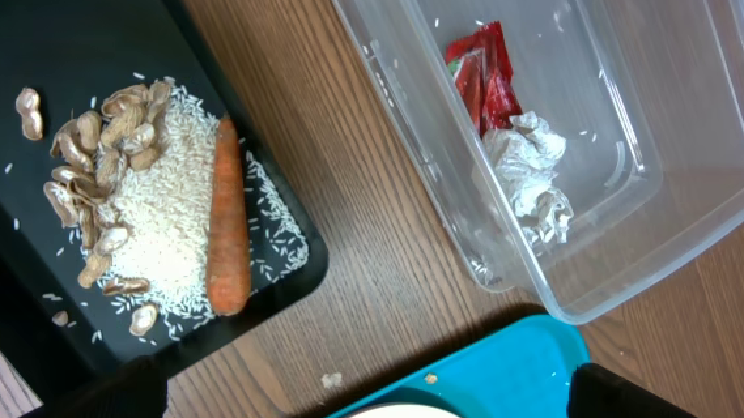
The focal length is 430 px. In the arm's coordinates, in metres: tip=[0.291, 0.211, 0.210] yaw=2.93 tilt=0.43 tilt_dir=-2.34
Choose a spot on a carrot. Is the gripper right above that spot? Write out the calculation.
Carrot: at (229, 259)
Spot straight below the gripper: (297, 249)
Error right in the picture ≈ -0.044 m
Error up in the picture ≈ -0.001 m
Picture right, in the arm's axes = (cos(yaw), sin(yaw)) = (cos(2.93), sin(2.93)) = (-0.978, 0.210)
Picture up, in the arm's axes = (-sin(yaw), cos(yaw)) = (-0.210, -0.978)
Move = error right × picture right + error up × picture up = -0.044 × (-0.978, 0.210) + (-0.001) × (-0.210, -0.978) = (0.043, -0.008) m
New position = tip + move = (0.291, 0.211) + (0.043, -0.008) = (0.334, 0.203) m
Distance to move = √(0.043² + (-0.008)²) = 0.044 m
Lined up (within 0.02 m)? 0.044 ≥ 0.02, so no
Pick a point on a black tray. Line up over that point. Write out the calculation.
Black tray: at (58, 43)
Spot straight below the gripper: (297, 249)
Error right in the picture ≈ -0.143 m
Error up in the picture ≈ 0.129 m
Picture right, in the arm's axes = (cos(yaw), sin(yaw)) = (cos(2.93), sin(2.93)) = (-0.978, 0.210)
Picture up, in the arm's axes = (-sin(yaw), cos(yaw)) = (-0.210, -0.978)
Move = error right × picture right + error up × picture up = -0.143 × (-0.978, 0.210) + 0.129 × (-0.210, -0.978) = (0.113, -0.156) m
New position = tip + move = (0.291, 0.211) + (0.113, -0.156) = (0.404, 0.055) m
Distance to move = √(0.113² + (-0.156)²) = 0.193 m
Lined up before moving (within 0.02 m)? 0.193 ≥ 0.02, so no
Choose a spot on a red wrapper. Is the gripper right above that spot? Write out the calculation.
Red wrapper: at (476, 52)
Spot straight below the gripper: (297, 249)
Error right in the picture ≈ 0.120 m
Error up in the picture ≈ 0.138 m
Picture right, in the arm's axes = (cos(yaw), sin(yaw)) = (cos(2.93), sin(2.93)) = (-0.978, 0.210)
Picture up, in the arm's axes = (-sin(yaw), cos(yaw)) = (-0.210, -0.978)
Move = error right × picture right + error up × picture up = 0.120 × (-0.978, 0.210) + 0.138 × (-0.210, -0.978) = (-0.146, -0.110) m
New position = tip + move = (0.291, 0.211) + (-0.146, -0.110) = (0.145, 0.101) m
Distance to move = √((-0.146)² + (-0.110)²) = 0.183 m
Lined up (within 0.02 m)? 0.183 ≥ 0.02, so no
